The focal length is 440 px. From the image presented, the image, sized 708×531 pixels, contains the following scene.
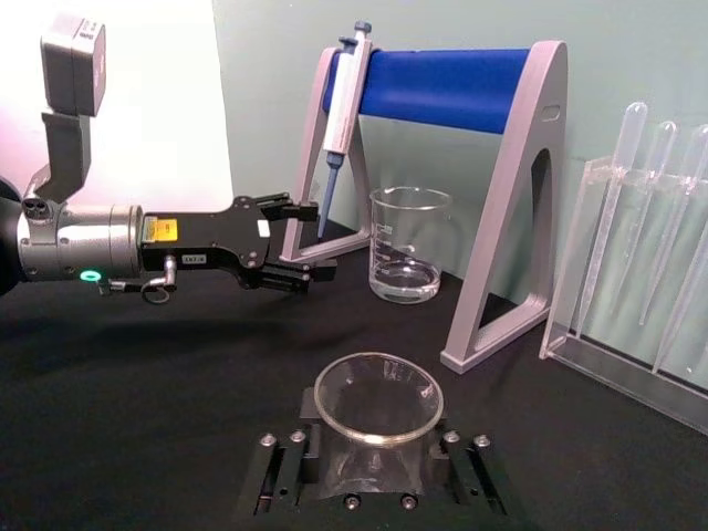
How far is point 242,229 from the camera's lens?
353mm

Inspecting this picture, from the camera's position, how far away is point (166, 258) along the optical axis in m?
0.328

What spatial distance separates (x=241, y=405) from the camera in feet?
1.147

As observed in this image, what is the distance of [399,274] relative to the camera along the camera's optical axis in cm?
50.2

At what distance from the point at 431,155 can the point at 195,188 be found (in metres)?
0.704

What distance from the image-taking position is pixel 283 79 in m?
0.797

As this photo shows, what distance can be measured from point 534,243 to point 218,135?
33.49 inches

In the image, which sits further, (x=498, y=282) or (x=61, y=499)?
(x=498, y=282)

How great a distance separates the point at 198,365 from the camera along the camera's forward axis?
1.294 ft

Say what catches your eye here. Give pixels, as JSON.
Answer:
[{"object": "flask", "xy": [376, 440]}]

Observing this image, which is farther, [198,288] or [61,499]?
[198,288]

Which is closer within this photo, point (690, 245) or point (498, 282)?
point (690, 245)

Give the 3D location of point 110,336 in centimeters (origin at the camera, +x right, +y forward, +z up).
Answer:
(-24.2, 43.3, -7.1)

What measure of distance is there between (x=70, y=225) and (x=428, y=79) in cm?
33.0

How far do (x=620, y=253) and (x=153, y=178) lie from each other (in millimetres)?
949

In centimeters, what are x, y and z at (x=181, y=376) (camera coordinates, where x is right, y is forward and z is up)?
(-14.9, 38.1, -9.7)

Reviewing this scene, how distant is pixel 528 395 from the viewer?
1.209ft

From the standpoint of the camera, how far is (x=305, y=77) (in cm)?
74.3
